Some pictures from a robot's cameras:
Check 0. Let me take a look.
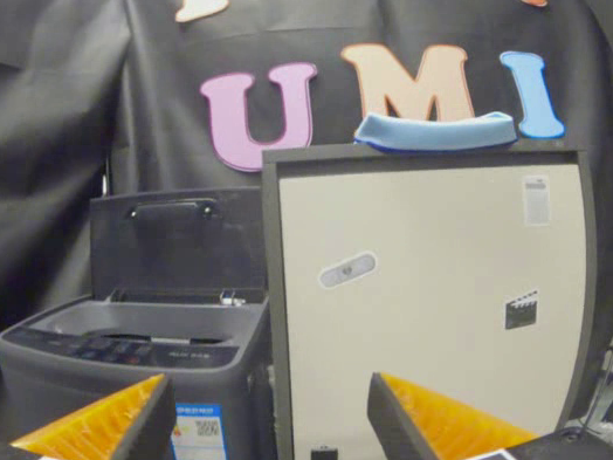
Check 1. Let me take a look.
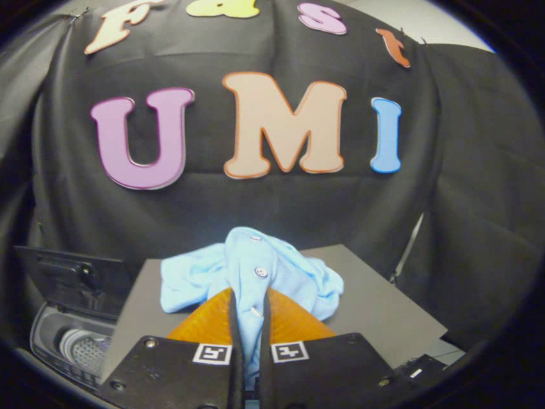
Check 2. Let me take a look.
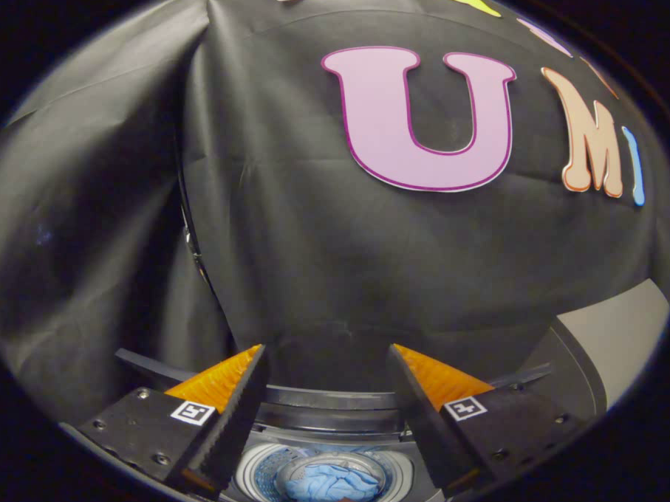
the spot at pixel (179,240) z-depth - 39 cm.
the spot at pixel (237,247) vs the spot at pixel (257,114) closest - The spot at pixel (257,114).
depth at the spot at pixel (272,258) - 39 cm.
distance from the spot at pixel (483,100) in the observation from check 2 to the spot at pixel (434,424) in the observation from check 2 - 39 cm.
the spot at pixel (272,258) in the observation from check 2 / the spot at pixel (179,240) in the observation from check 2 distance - 19 cm.
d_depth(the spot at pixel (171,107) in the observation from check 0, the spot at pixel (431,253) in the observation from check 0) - 57 cm.
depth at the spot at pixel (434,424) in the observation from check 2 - 6 cm.
